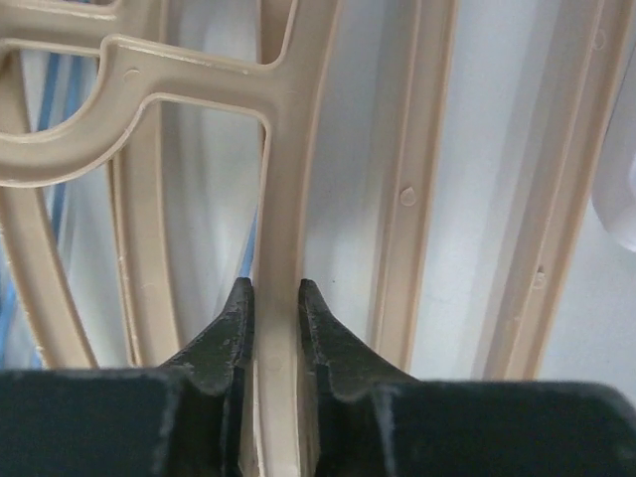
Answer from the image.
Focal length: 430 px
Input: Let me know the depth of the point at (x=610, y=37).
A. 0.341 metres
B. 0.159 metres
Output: B
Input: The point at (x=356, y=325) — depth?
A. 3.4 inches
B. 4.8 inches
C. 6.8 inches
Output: C
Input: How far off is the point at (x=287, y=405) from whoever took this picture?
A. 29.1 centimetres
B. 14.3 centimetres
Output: B
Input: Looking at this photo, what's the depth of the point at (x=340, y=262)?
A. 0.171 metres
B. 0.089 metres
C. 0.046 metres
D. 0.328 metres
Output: A
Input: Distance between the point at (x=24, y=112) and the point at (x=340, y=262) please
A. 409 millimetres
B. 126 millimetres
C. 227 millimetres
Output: B
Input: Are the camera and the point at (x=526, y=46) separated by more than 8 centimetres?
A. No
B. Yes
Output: B
